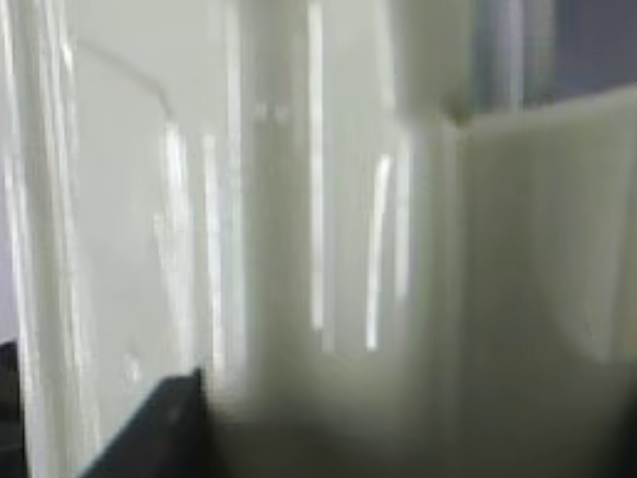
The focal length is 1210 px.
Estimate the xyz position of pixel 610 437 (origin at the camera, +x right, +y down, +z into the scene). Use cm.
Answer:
(2.5, 1.7, 10.3)

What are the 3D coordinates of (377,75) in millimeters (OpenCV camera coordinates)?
(4, -12, 89)

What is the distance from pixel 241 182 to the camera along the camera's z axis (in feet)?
0.322

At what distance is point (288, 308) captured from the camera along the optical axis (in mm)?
100

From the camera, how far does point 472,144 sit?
8.7 centimetres

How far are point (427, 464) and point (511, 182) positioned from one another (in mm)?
23

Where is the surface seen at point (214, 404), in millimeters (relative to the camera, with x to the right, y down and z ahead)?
(-9, 15, 109)

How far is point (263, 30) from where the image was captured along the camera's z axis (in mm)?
94

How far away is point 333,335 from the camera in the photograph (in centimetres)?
9.7

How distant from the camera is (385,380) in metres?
0.094

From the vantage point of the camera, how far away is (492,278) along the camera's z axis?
3.60 inches

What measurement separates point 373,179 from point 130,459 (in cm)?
3.1

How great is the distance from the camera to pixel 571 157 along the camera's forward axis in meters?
0.092

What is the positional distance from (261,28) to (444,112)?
0.66 inches

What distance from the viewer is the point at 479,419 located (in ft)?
0.312
